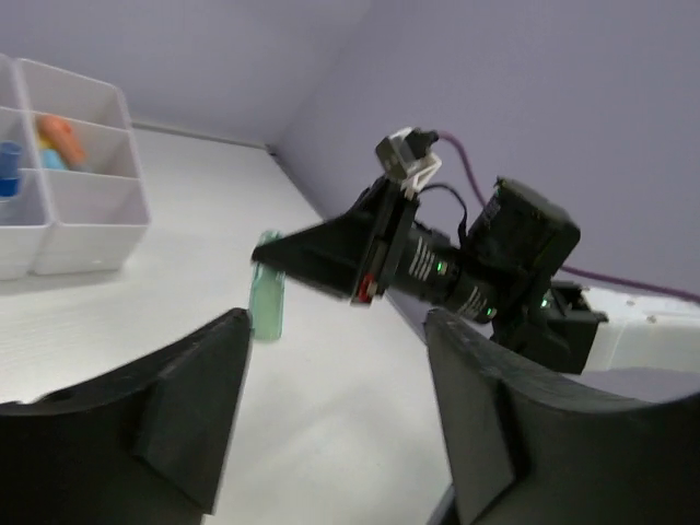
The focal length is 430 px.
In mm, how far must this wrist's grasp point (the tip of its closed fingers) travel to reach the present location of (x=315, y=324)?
476

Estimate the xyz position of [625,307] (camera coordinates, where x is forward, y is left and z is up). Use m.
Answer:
(0.354, -0.227, -0.033)

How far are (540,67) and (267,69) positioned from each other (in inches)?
18.65

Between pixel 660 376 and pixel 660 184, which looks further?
pixel 660 376

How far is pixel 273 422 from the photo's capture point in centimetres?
45.6

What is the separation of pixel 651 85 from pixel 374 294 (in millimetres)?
581

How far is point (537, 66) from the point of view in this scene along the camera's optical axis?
687mm

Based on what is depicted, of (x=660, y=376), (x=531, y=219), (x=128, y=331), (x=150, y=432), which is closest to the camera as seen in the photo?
(x=150, y=432)

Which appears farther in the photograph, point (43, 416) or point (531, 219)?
point (531, 219)

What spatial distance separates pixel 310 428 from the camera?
1.587 feet

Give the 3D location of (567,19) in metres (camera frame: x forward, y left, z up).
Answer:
(0.656, -0.332, 0.387)

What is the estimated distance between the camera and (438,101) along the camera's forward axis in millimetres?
781

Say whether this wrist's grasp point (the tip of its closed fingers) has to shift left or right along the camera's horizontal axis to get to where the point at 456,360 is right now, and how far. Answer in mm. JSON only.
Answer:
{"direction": "right", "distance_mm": 31}

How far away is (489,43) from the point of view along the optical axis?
722mm

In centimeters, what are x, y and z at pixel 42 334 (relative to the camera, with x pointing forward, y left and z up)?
(36.3, 26.7, -5.6)

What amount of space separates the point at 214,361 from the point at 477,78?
763 mm

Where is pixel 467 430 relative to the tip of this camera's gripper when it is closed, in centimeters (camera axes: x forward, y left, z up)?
(-5.3, -3.2, -2.0)

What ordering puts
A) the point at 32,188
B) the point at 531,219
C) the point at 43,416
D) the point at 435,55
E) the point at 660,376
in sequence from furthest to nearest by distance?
the point at 435,55 > the point at 660,376 > the point at 32,188 > the point at 531,219 > the point at 43,416

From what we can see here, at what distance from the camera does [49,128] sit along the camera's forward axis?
371 mm

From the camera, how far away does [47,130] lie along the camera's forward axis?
1.220 feet

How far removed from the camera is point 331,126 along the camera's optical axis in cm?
90.3

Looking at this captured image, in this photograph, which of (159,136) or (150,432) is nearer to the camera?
(150,432)

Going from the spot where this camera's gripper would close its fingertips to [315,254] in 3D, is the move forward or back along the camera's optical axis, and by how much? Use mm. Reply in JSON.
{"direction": "forward", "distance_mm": 175}

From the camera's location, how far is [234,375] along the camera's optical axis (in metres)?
0.13

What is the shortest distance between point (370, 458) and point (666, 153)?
1.945 ft

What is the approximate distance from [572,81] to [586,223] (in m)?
0.22

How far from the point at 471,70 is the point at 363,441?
0.63 m
